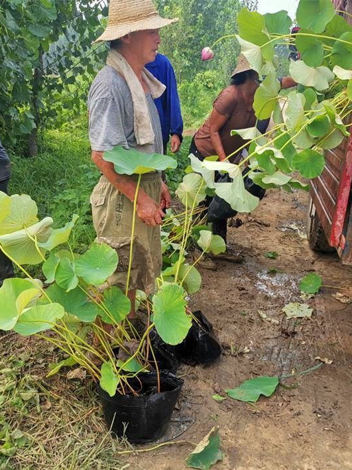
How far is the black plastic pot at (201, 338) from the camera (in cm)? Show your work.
Edges: (200, 310), (200, 365)
True size ≈ 34.3 cm
Apparent size = 365 - 310 = 55 px
Focal length ≈ 440 px
Depth = focal length * true size / apparent size = 440 * 34.3 / 55 = 274.4 cm
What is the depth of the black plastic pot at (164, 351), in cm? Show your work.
Edges: (149, 336), (179, 365)
True size ≈ 24.1 cm
Apparent size = sqrt((179 - 149)^2 + (365 - 336)^2) = 42 px
Depth = focal length * true size / apparent size = 440 * 24.1 / 42 = 252.5 cm
